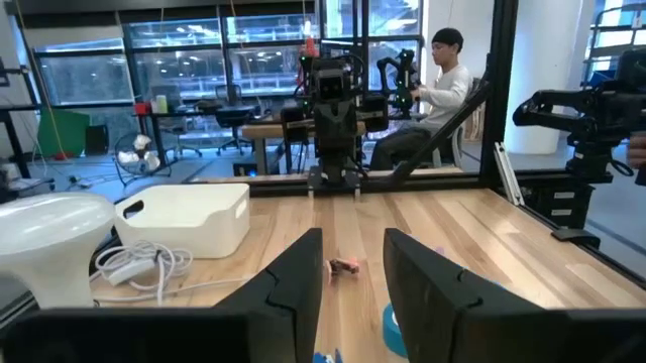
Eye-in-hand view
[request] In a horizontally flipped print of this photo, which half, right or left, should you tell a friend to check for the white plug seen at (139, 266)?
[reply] right
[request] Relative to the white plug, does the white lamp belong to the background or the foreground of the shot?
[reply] the foreground
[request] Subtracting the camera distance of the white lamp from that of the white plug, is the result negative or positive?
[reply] positive
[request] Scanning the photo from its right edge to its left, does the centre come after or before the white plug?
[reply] before
